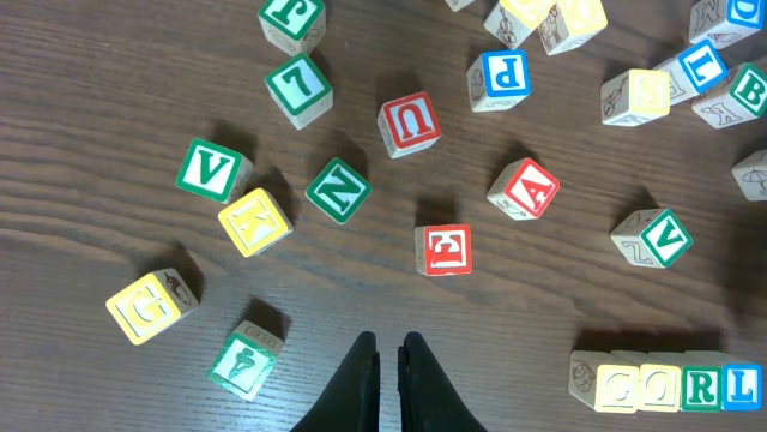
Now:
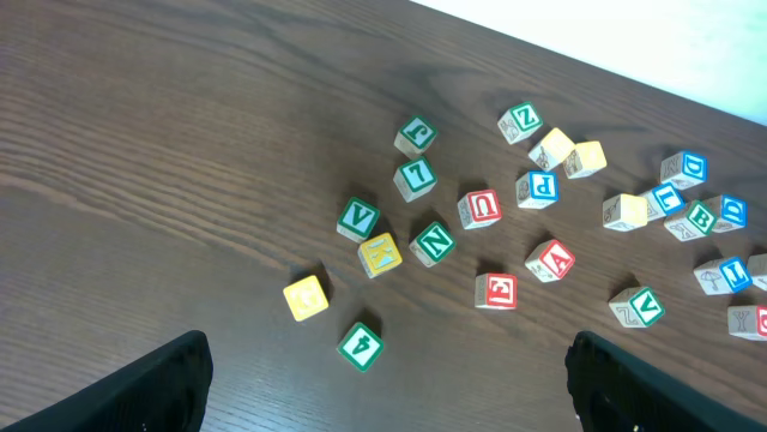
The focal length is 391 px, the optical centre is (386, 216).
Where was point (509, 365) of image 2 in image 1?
[473, 342]
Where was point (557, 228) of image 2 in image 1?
[534, 136]
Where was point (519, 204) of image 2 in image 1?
[473, 107]
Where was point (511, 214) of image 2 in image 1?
[462, 124]
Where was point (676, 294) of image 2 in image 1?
[706, 207]
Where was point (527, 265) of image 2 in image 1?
[491, 200]
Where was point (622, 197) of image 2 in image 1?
[631, 75]
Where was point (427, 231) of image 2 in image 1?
[323, 175]
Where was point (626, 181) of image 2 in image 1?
[637, 47]
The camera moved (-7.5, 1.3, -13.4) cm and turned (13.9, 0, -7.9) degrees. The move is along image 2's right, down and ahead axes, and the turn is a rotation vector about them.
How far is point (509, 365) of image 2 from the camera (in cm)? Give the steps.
Match in image 1: (473, 342)
Lens distortion: small
Corrected for the turn = (473, 342) rotated by (-13.9, 0, 7.9) degrees = (456, 471)
Shift in y = 471 - 365 = 106 px
Pixels from centre = 471 - 216 = 255 px
Depth = (focal length * move down - pixels from centre * move ahead) / shift = (391 * 1.3 - 255 * (-13.4)) / 106 = (508.3 - (-3417)) / 106 = 3925.3 / 106 = 37.0 cm
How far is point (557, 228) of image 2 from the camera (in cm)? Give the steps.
Match in image 1: (534, 136)
Lens distortion: small
Corrected for the turn = (534, 136) rotated by (-13.9, 0, 7.9) degrees = (535, 252)
Shift in y = 252 - 228 = 24 px
Pixels from centre = 252 - 216 = 36 px
Depth = (focal length * move down - pixels from centre * move ahead) / shift = (391 * 1.3 - 36 * (-13.4)) / 24 = (508.3 - (-482.4)) / 24 = 990.7 / 24 = 41.3 cm
